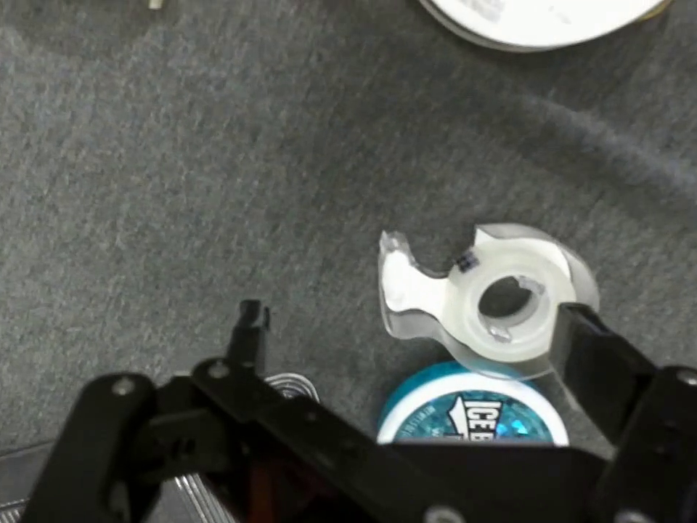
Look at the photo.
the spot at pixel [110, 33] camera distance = 18.8 centimetres
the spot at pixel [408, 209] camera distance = 20.7 centimetres
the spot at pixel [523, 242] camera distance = 20.7 centimetres
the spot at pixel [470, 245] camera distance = 21.1 centimetres
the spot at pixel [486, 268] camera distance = 20.7 centimetres
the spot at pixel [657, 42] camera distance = 18.7 centimetres
